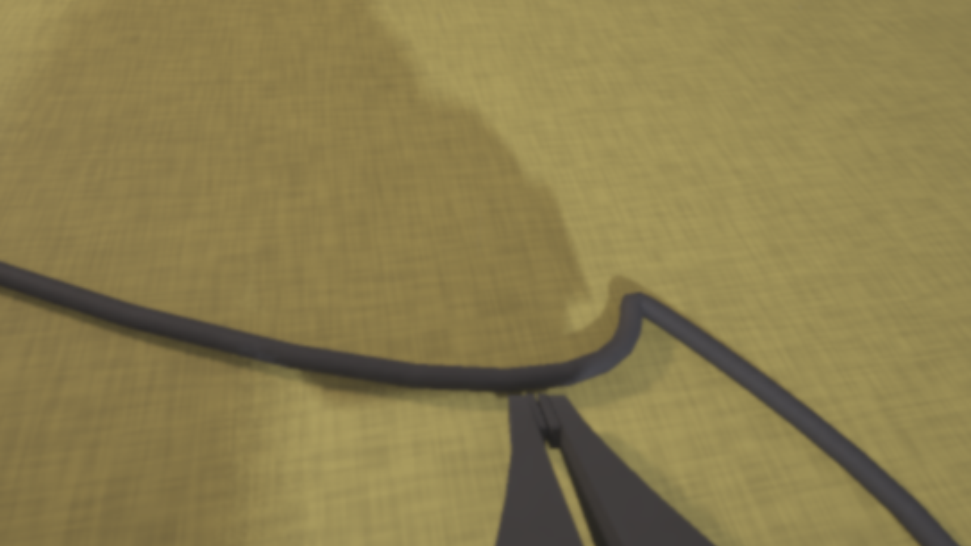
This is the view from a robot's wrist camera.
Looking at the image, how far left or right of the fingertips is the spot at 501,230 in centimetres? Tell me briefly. 0.4 centimetres to the left.
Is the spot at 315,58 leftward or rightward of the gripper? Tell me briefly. left
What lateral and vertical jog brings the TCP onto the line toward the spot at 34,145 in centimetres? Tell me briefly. Adjust 15.9 centimetres to the left and 6.3 centimetres up.
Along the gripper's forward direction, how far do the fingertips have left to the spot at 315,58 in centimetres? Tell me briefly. 10.2 centimetres forward.
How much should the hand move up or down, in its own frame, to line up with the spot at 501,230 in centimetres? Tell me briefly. It's 3.6 centimetres up.
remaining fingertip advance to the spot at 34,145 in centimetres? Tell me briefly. 5.7 centimetres or so.
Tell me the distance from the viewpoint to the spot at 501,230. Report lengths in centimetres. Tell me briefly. Around 15.5 centimetres.
